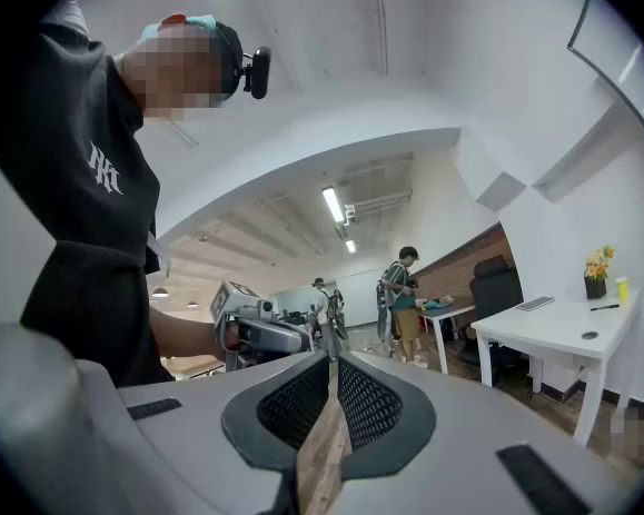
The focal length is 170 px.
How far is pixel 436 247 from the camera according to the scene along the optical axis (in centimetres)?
233.8

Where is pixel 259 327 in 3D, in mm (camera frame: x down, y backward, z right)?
(88, -197, -80)

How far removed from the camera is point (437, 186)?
1867 mm

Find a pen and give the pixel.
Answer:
[605,307]

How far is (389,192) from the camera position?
10.681 ft

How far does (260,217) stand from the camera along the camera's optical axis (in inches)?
140.09

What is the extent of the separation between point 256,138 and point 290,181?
51.3cm

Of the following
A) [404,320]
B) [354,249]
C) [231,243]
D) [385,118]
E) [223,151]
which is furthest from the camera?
[354,249]

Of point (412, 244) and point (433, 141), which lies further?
point (412, 244)

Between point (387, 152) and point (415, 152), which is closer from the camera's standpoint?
point (387, 152)

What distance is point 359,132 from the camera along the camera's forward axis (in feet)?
3.464

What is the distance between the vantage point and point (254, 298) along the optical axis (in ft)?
0.907

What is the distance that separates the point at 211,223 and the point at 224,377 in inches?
154.15

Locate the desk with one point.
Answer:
[566,329]

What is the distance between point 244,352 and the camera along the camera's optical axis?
226 millimetres

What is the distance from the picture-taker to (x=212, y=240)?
3645 millimetres

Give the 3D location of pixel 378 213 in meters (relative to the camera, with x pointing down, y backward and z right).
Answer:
(-1.077, -3.802, 1.341)

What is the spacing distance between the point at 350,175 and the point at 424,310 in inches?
94.50

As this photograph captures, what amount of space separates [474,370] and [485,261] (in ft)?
3.959
